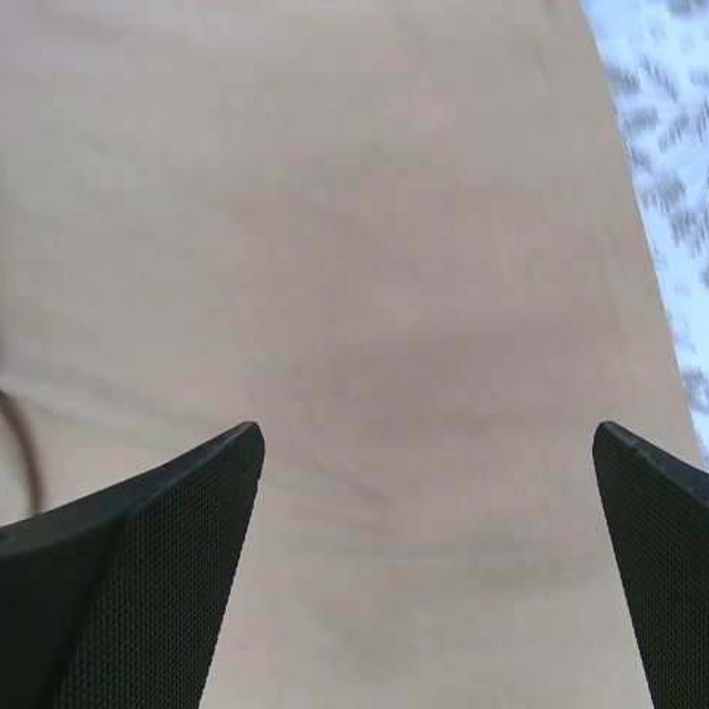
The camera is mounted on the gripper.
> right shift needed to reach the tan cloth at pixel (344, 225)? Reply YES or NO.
NO.
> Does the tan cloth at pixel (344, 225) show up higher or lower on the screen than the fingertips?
The tan cloth at pixel (344, 225) is higher in the picture.
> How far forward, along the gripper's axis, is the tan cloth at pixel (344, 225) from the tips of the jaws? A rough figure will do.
5 in more.
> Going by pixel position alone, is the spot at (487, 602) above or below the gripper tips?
The spot at (487, 602) appears below the gripper tips in the photo.
